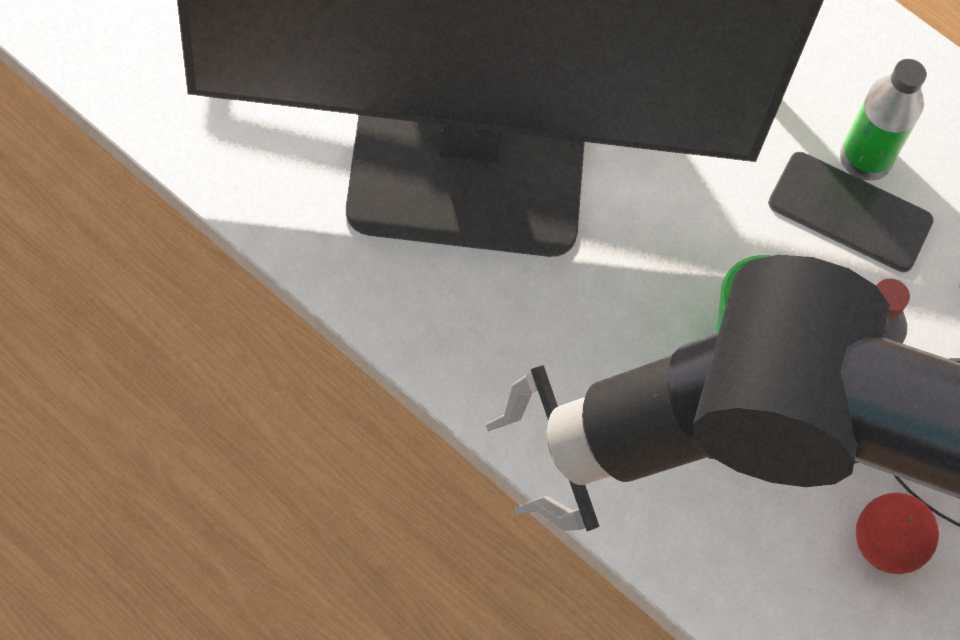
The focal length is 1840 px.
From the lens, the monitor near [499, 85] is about one hundred sixty-two centimetres away.
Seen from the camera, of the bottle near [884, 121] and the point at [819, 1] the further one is the bottle near [884, 121].
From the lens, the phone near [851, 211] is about one hundred seventy-seven centimetres away.
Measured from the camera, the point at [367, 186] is one hundred seventy-four centimetres away.
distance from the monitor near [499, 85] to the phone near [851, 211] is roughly thirty-eight centimetres
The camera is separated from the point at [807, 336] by one hundred sixteen centimetres.
